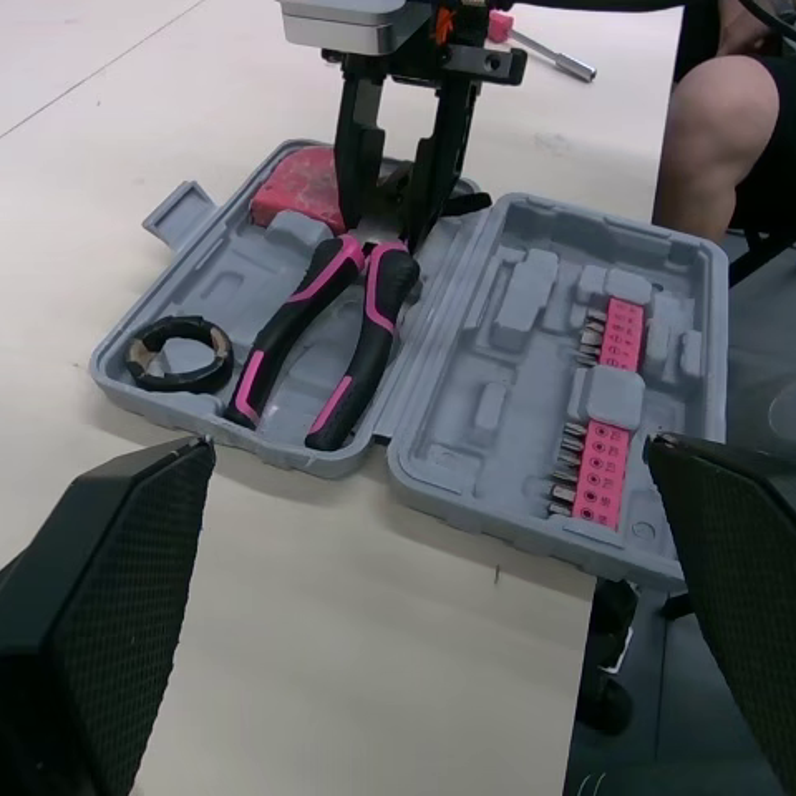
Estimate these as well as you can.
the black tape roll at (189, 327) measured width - 4 cm
